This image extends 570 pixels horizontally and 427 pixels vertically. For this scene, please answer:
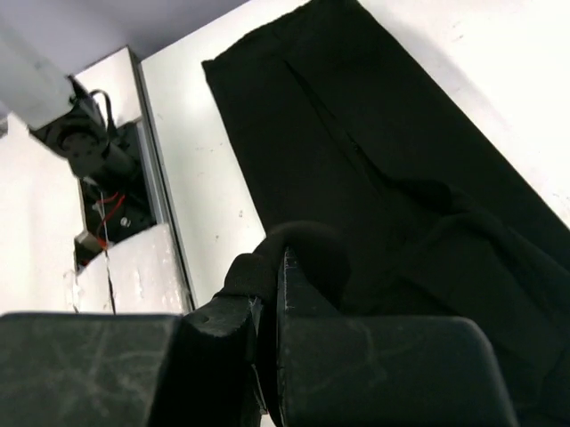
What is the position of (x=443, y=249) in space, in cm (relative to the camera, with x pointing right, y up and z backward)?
(14.2, -3.6, -32.7)

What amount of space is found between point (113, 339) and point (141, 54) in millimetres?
762

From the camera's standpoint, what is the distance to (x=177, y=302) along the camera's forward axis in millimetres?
396

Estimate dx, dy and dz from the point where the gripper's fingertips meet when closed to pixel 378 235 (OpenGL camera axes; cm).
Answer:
(9.3, -0.6, -20.8)

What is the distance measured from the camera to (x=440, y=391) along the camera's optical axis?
2.9 centimetres

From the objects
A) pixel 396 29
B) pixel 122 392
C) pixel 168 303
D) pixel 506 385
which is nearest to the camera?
pixel 122 392

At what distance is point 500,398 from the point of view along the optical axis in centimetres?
3.0

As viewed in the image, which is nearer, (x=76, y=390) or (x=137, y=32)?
(x=76, y=390)

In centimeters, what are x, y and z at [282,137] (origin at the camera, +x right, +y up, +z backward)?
(-1.3, 9.4, -44.9)

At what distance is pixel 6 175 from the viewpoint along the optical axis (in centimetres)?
59.7

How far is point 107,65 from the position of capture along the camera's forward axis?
2.100 feet

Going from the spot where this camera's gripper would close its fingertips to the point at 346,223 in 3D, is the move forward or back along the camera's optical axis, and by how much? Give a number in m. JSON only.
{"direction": "forward", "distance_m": 0.224}

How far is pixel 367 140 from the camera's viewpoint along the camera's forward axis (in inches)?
16.09

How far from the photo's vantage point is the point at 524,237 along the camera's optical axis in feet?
1.02

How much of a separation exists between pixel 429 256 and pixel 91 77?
65.5 cm

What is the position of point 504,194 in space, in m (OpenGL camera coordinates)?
(0.206, 0.016, -0.337)

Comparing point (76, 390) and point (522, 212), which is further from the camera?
point (522, 212)

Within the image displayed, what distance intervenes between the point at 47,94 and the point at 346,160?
0.32 metres

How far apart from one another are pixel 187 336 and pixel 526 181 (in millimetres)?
395

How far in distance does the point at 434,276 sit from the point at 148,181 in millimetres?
382

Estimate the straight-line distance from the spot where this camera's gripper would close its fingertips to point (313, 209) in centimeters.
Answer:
24.7

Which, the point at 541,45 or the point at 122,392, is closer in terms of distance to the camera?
the point at 122,392

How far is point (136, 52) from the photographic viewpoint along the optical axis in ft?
2.18

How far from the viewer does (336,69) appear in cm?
47.0

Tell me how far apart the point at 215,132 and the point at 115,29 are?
32.4 cm

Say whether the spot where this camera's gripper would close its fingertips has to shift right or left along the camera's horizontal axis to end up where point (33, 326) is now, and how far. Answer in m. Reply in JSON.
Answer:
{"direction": "left", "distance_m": 0.019}

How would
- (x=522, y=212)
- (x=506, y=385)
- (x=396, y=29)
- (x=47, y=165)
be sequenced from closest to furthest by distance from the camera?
1. (x=506, y=385)
2. (x=522, y=212)
3. (x=396, y=29)
4. (x=47, y=165)
